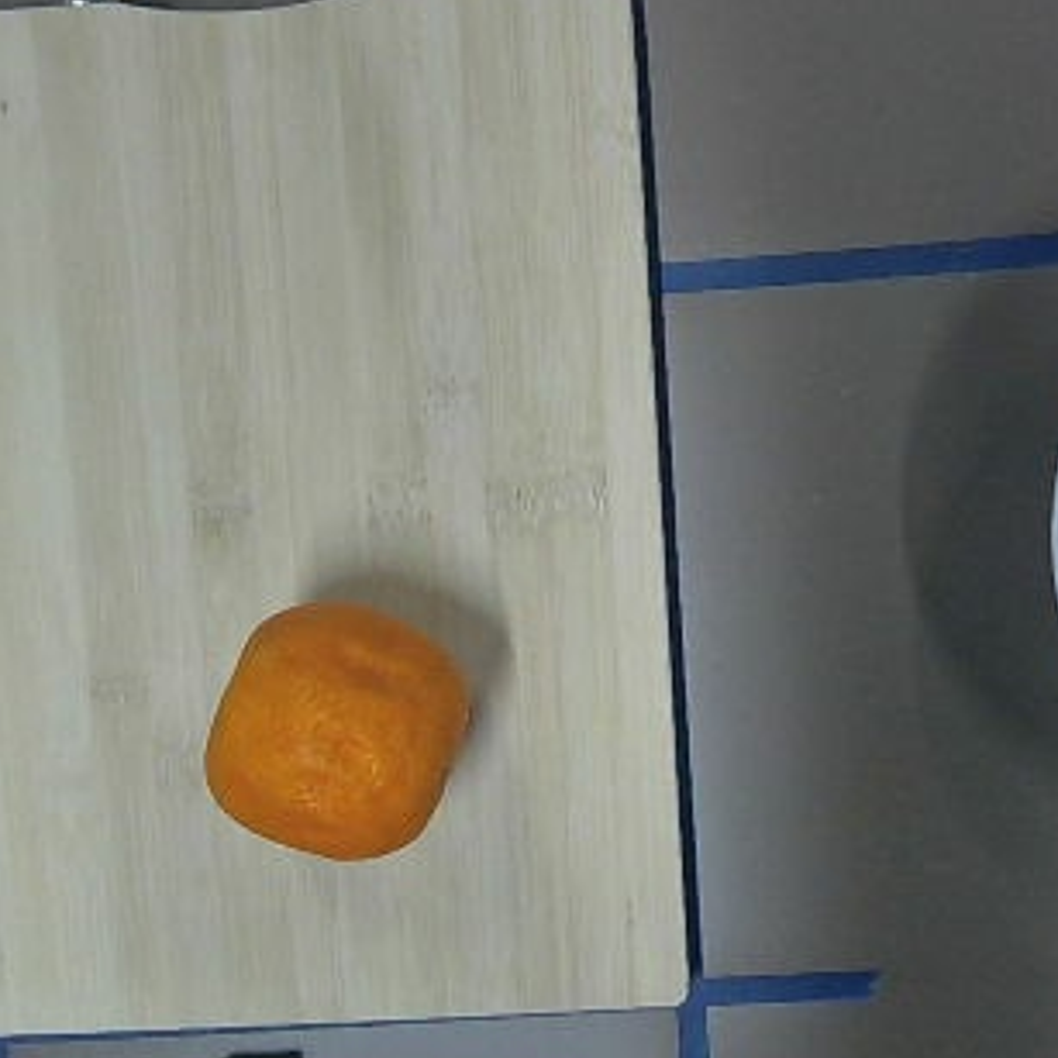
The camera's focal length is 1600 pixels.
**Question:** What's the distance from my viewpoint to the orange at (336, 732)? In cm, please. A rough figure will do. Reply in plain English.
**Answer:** The depth is 45 cm.

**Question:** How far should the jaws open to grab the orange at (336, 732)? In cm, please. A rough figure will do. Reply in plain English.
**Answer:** Around 7 cm, I'd say.

